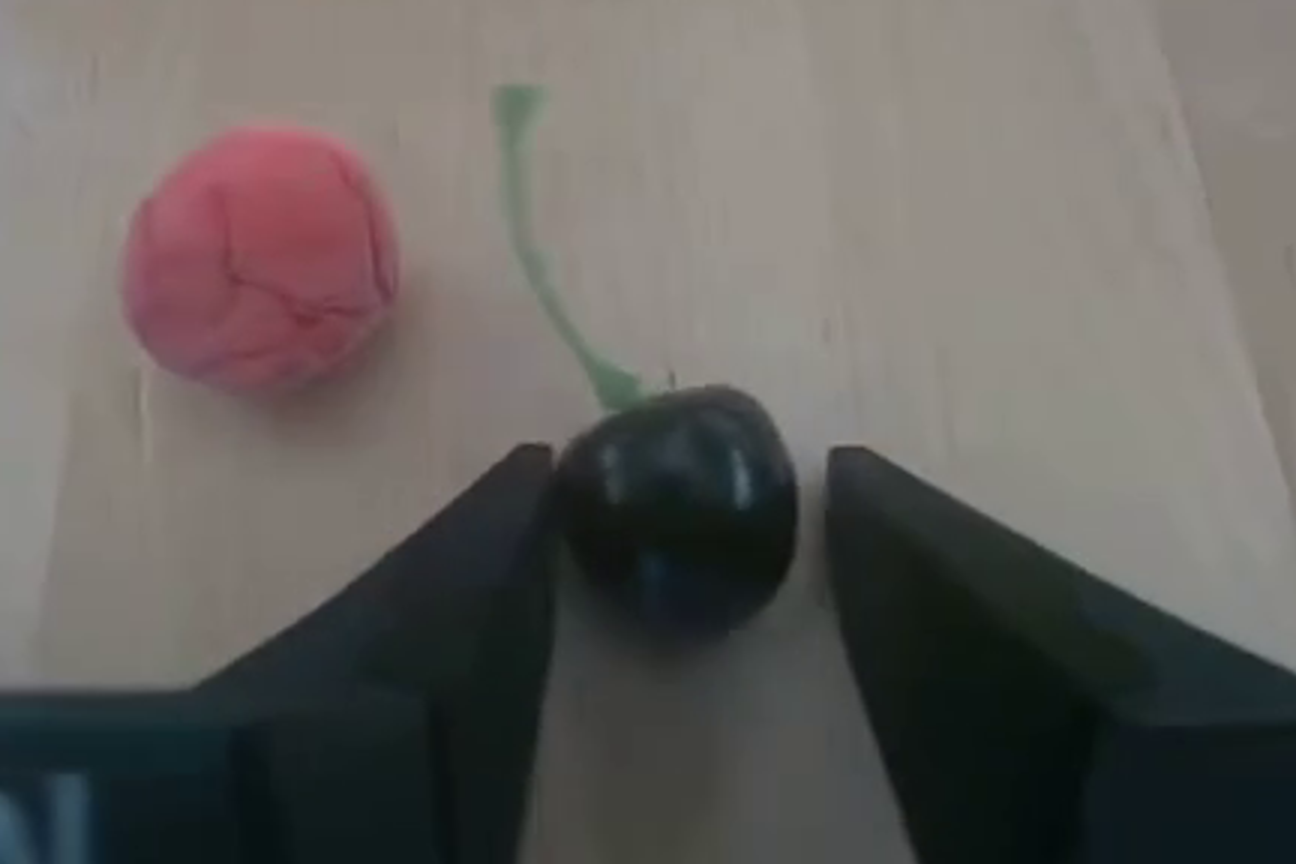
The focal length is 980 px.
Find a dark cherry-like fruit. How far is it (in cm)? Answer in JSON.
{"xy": [676, 505], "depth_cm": 8.4}
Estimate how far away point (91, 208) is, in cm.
11.6
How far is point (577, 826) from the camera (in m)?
0.086
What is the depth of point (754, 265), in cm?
10.8
